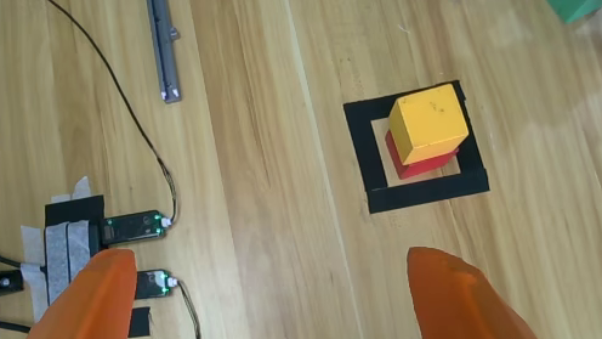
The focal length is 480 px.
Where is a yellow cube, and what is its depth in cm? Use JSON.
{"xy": [427, 124], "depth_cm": 33.2}
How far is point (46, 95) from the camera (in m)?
0.452
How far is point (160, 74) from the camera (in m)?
0.429
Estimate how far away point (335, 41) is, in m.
0.432
